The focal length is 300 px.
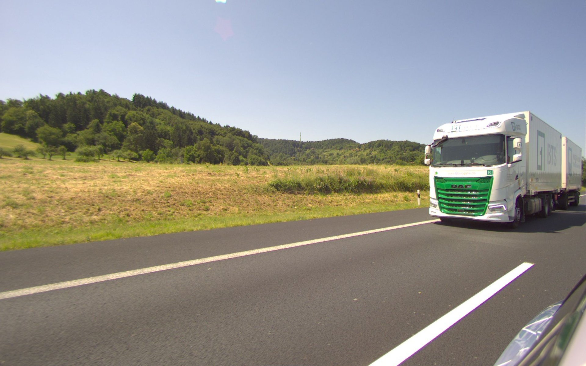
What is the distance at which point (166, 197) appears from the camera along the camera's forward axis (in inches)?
514

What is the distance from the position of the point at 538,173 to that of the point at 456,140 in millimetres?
3935

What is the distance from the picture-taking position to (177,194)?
1360 cm

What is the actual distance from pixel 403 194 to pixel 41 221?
2250 centimetres

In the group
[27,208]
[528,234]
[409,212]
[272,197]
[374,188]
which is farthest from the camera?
[374,188]

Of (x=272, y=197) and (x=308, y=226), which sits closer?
(x=308, y=226)

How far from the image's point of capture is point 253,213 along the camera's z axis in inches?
535

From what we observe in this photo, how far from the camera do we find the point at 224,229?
897cm

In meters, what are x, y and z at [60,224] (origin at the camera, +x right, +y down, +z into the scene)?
(-7.15, 1.35, 9.49)

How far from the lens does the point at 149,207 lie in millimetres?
12039

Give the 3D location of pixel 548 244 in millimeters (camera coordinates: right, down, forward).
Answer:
(6213, 1496, 7262)

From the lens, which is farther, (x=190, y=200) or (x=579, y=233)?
(x=190, y=200)

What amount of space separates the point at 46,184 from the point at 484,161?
16.1 m

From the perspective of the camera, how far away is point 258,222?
34.4ft

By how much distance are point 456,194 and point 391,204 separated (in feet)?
32.6

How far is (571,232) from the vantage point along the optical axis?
9109mm

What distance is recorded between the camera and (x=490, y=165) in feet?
31.4

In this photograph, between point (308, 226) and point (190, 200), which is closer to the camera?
point (308, 226)

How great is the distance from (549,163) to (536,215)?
2279mm

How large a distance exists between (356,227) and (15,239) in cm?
886

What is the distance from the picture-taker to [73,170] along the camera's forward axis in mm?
16004

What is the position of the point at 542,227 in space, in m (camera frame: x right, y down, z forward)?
(8.35, 1.53, 9.97)

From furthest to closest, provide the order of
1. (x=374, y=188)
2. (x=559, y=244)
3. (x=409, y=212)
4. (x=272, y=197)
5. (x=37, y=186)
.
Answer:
(x=374, y=188) > (x=272, y=197) > (x=409, y=212) > (x=37, y=186) > (x=559, y=244)
